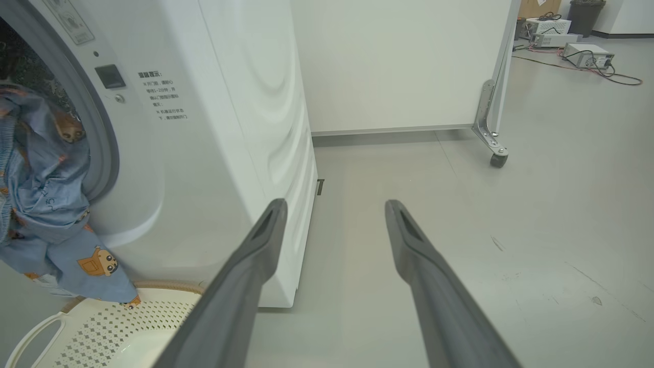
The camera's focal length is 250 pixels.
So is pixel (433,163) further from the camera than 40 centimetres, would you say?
Yep.
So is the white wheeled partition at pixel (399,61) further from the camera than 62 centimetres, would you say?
Yep.
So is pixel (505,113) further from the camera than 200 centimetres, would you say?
Nope.
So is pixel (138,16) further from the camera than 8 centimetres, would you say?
Yep.
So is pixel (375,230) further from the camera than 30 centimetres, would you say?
Yep.
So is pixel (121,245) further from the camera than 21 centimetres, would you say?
Yep.
